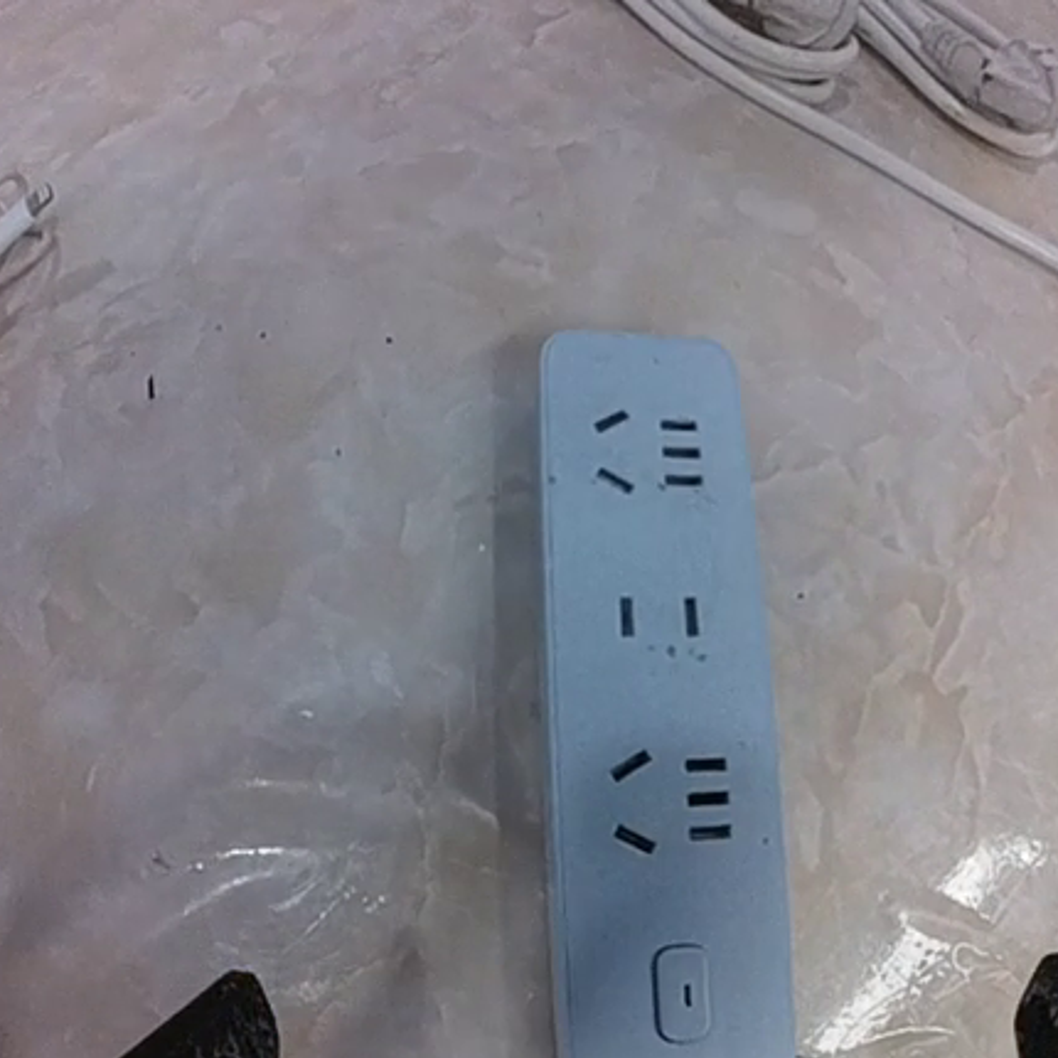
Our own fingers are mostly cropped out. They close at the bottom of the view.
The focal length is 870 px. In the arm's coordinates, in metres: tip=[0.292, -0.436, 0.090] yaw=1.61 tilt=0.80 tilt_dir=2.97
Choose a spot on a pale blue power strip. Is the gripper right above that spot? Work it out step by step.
Pale blue power strip: at (668, 847)
Going straight down, the gripper lands at: (582, 974)
Gap right in the picture ~ 0.016 m
Gap up in the picture ~ 0.023 m
Picture right, in the arm's axes = (cos(yaw), sin(yaw)) = (cos(1.61), sin(1.61)) = (-0.039, 0.999)
Picture up, in the arm's axes = (-sin(yaw), cos(yaw)) = (-0.999, -0.039)
Move = gap right * picture right + gap up * picture up = 0.016 * (-0.039, 0.999) + 0.023 * (-0.999, -0.039) = (-0.024, 0.015) m
New position = tip + move = (0.292, -0.436) + (-0.024, 0.015) = (0.268, -0.421) m
Length of the move = sqrt((-0.024)**2 + 0.015**2) = 0.028 m
Lined up (within 0.02 m)? 0.028 >= 0.02, so no
